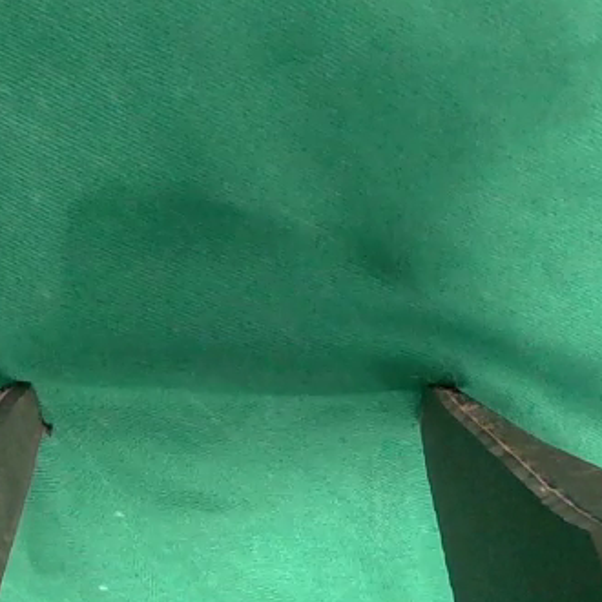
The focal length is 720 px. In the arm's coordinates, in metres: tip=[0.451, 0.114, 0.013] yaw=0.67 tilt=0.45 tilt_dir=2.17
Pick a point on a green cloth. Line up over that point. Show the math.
Green cloth: at (230, 163)
Where the gripper would land: (225, 401)
Error right in the image ≈ 0.002 m
Error up in the image ≈ 0.051 m
Image right, in the arm's axes = (cos(yaw), sin(yaw)) = (cos(0.67), sin(0.67)) = (0.784, 0.621)
Image up, in the arm's axes = (-sin(yaw), cos(yaw)) = (-0.621, 0.784)
Move = error right × image right + error up × image up = 0.002 × (0.784, 0.621) + 0.051 × (-0.621, 0.784) = (-0.030, 0.041) m
Goal = tip + move = (0.451, 0.114) + (-0.030, 0.041) = (0.421, 0.155) m
Distance to move = √((-0.030)² + 0.041²) = 0.051 m
Lined up already (within 0.02 m)? 0.051 ≥ 0.02, so no
